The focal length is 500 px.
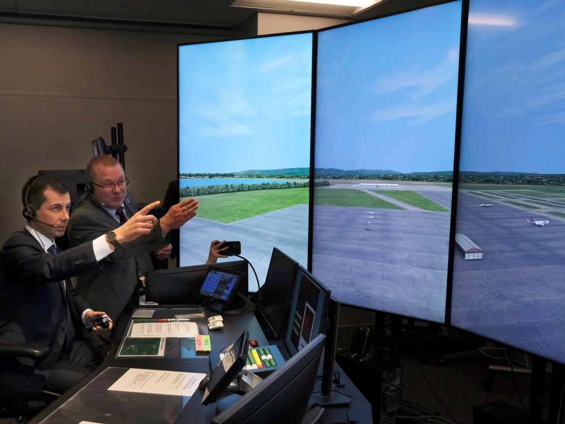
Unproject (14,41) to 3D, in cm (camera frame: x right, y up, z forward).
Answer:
(-259, 164, 479)

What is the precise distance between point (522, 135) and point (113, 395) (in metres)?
1.93

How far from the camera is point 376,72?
2799 mm

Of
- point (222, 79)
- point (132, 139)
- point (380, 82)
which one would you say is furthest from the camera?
point (132, 139)

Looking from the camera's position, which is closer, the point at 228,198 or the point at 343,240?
the point at 343,240

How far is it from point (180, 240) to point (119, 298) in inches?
46.7

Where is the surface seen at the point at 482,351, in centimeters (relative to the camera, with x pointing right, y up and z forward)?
(161, -112, 398)

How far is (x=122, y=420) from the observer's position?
59.8 inches

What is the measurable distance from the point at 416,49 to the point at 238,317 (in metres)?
1.69

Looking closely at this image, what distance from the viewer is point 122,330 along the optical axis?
2.35 meters

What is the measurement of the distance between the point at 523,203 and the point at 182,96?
255cm

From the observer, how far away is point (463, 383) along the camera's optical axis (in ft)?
11.9

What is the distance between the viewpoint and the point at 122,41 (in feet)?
16.8

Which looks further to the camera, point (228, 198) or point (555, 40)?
point (228, 198)

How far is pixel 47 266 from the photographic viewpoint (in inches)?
82.5

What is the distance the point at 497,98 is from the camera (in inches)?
87.8

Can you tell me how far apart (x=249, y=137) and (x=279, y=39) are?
0.69m

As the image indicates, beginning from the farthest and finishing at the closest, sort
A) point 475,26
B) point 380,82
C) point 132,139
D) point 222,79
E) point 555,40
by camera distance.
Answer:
point 132,139, point 222,79, point 380,82, point 475,26, point 555,40

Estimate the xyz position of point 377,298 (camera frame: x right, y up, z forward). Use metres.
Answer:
(0.55, -0.50, 2.86)

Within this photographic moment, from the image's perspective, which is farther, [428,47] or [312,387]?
[428,47]

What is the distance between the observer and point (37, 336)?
7.32 ft

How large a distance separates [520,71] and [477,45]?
0.97ft

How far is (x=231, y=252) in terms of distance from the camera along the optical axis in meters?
3.17
